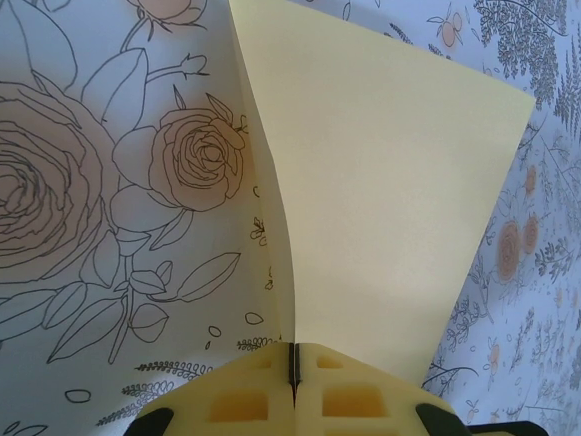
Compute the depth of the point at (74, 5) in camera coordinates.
3.1 inches
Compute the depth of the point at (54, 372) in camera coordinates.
3.1 inches
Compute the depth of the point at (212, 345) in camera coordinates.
4.1 inches
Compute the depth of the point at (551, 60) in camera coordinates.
10.8 inches
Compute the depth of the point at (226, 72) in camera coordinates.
4.0 inches
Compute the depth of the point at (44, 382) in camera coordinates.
3.1 inches
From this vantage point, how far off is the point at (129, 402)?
3.6 inches
